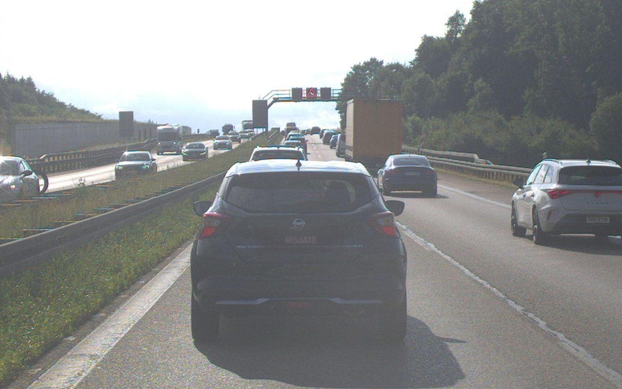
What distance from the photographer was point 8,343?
11456mm

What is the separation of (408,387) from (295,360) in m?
1.47

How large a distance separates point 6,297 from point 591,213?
48.4 feet

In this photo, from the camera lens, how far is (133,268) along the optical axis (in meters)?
18.7

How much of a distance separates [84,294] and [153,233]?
8.36m

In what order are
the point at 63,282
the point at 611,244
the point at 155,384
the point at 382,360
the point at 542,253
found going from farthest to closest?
the point at 611,244, the point at 542,253, the point at 63,282, the point at 382,360, the point at 155,384

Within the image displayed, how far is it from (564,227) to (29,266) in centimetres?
1352

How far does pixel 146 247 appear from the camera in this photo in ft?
68.9

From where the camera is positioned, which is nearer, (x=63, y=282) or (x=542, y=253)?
(x=63, y=282)

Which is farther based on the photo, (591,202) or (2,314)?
(591,202)

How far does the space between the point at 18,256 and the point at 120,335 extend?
1.13m

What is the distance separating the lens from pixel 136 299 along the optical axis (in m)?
16.9

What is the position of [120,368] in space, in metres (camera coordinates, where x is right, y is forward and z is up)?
(-1.36, 11.52, -1.24)

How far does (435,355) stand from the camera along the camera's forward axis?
1227 centimetres

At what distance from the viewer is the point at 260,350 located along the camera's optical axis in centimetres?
1257

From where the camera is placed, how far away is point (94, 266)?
15834mm

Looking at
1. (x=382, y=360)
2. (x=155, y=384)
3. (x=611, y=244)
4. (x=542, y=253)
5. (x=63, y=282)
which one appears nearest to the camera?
(x=155, y=384)

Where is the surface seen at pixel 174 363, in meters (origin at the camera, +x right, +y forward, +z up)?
(-1.00, 11.82, -1.23)

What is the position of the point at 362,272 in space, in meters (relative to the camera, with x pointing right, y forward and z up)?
(0.40, 12.35, -0.59)

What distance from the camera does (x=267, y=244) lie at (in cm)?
1231

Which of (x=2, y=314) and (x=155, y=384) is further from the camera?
(x=2, y=314)

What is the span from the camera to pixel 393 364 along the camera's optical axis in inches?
467

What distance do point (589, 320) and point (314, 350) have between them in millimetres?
3490
